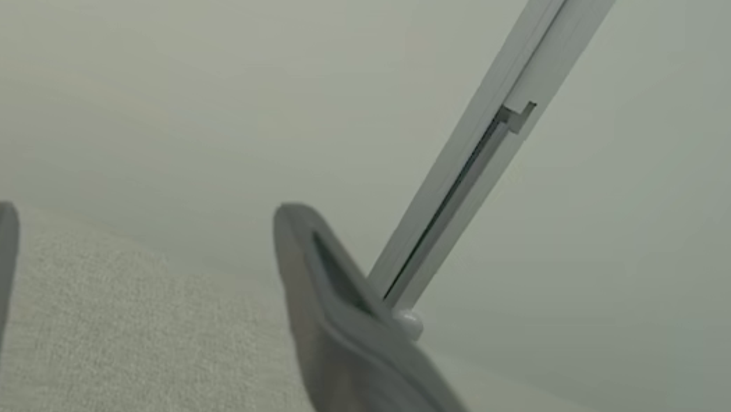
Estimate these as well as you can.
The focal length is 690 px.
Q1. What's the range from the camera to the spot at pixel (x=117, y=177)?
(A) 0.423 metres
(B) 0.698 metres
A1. B

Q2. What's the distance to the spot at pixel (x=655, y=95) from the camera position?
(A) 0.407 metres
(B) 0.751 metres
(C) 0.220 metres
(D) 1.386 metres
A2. B

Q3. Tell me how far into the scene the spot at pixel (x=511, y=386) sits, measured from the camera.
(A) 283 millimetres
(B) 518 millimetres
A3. B

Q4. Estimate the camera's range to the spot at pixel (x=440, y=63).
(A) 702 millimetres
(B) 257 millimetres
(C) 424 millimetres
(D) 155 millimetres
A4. A

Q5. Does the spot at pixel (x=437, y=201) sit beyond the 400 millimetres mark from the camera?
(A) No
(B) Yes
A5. B

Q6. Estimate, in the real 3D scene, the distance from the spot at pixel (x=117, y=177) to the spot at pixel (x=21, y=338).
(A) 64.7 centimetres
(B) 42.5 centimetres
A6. B

